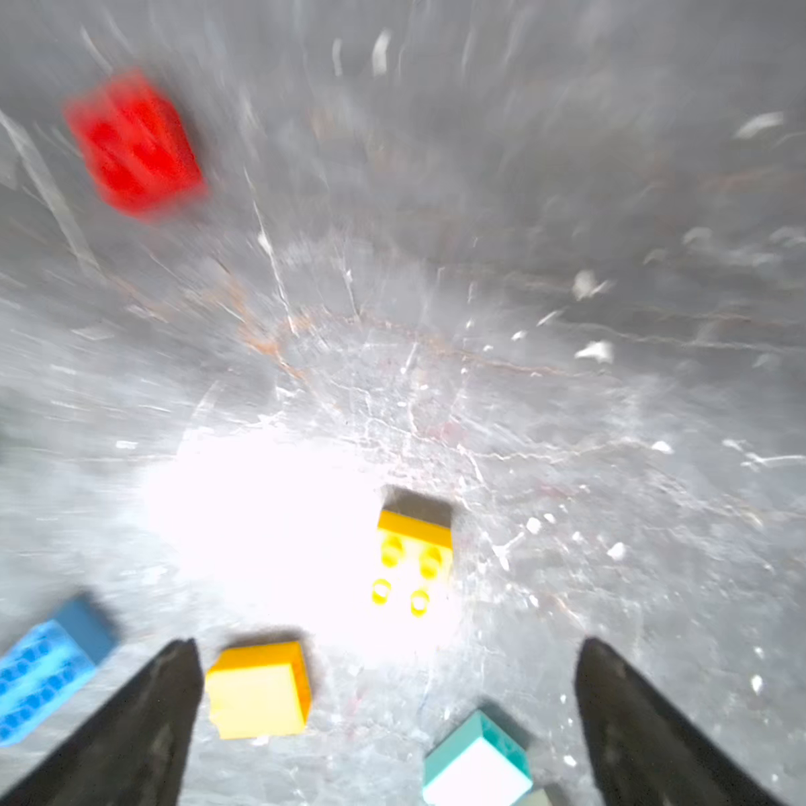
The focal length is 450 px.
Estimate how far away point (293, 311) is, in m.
0.188
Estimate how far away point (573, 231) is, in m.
0.174
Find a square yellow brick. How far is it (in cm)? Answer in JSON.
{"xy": [258, 686], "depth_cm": 20.3}
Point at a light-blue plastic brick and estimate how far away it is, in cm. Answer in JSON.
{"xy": [48, 664], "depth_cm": 20.3}
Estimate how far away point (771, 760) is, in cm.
20.6
